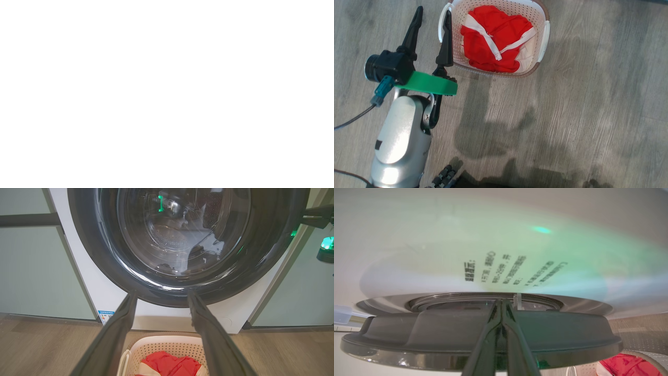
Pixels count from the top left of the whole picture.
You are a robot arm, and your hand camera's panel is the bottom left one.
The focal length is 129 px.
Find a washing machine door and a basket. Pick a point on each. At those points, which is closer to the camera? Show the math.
Washing machine door: at (104, 253), depth ≈ 33.7 cm
Basket: at (161, 344), depth ≈ 45.4 cm
Depths: 33.7 < 45.4
Closer to the camera: washing machine door
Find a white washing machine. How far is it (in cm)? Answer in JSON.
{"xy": [104, 294], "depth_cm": 45.6}
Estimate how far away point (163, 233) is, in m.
0.346
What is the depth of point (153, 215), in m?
0.319
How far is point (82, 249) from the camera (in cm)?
35.7
